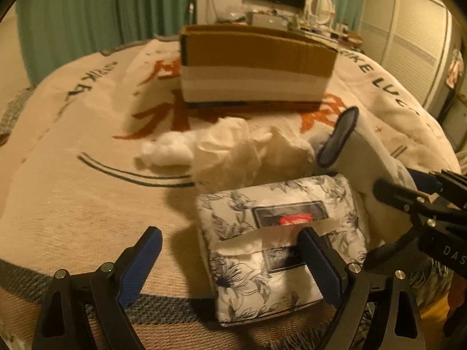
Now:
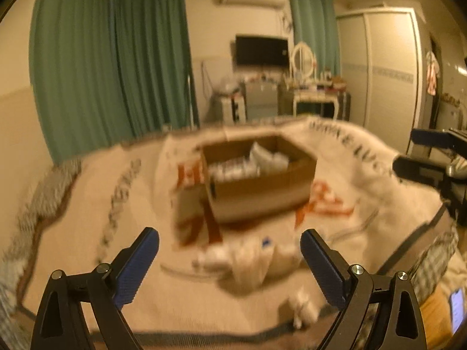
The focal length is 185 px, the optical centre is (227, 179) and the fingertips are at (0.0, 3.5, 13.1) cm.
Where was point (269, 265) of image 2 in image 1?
[263, 157]
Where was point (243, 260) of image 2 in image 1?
[213, 147]
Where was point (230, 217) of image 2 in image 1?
[205, 96]
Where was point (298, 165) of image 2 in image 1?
[315, 45]
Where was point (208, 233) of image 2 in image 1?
[171, 121]
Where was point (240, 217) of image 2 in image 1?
[220, 98]
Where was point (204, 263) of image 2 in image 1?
[152, 158]
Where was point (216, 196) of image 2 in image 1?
[188, 62]
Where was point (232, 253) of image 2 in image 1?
[195, 139]
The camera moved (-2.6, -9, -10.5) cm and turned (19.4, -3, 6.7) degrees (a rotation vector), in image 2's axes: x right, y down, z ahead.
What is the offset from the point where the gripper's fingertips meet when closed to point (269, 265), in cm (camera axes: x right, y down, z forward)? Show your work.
Same point in image 1: (263, 157)
Lens distortion: too large to triangulate
Estimated depth ≈ 22.5 cm
Right of the camera ≈ 5.7 cm
Down from the camera ≈ 11.7 cm
From the fingertips = (right, down, depth) - fingertips = (5.7, 11.7, 22.5) - (0.0, 3.5, 13.1) = (5.7, 8.2, 9.4) cm
Would closing now pinch that exact spot? no
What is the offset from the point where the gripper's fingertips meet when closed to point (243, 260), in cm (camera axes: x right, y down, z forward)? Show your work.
Same point in image 1: (213, 147)
Lens distortion: too large to triangulate
Estimated depth ≈ 23.4 cm
Right of the camera ≈ 2.2 cm
Down from the camera ≈ 11.0 cm
From the fingertips = (right, down, depth) - fingertips = (2.2, 11.0, 23.4) - (0.0, 3.5, 13.1) = (2.2, 7.5, 10.3) cm
Would closing now pinch that exact spot? no
